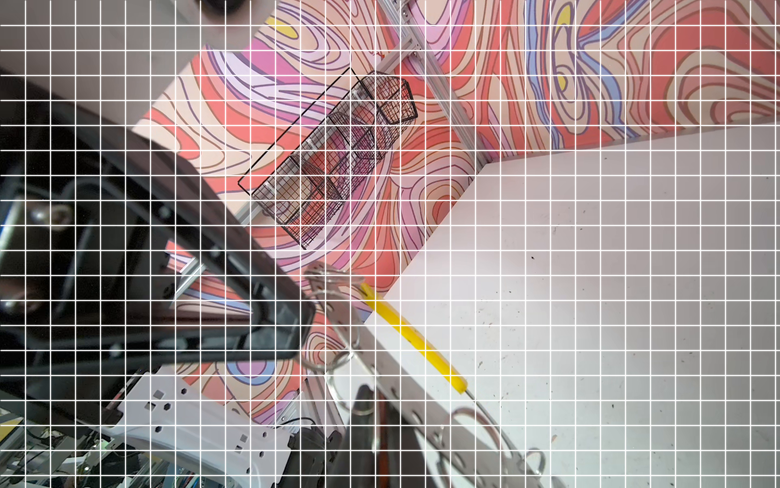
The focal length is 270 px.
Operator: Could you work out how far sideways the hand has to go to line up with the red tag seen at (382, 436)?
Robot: 0.003 m to the right
